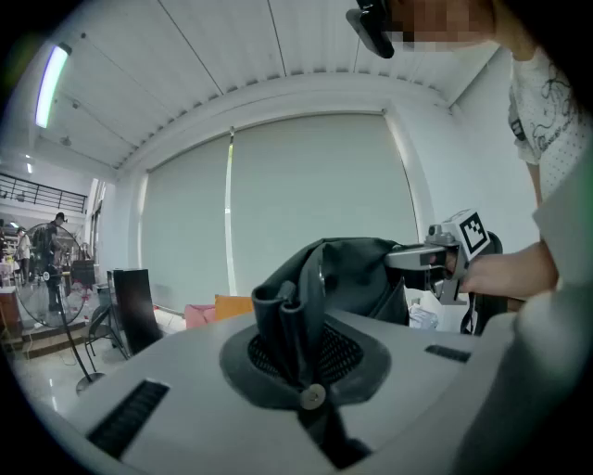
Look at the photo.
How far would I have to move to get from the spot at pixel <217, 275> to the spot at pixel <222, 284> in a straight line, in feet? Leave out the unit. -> 0.4
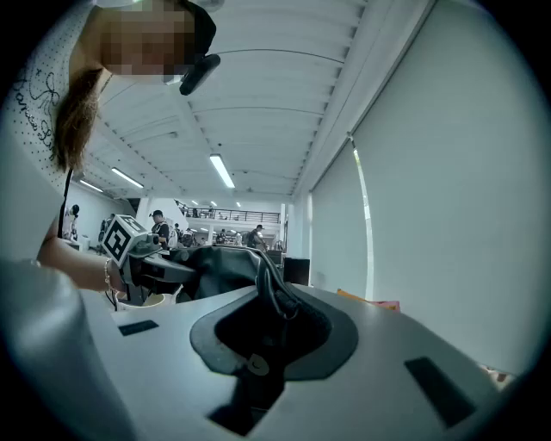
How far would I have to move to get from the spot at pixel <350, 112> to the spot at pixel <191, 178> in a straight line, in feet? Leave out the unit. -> 12.8
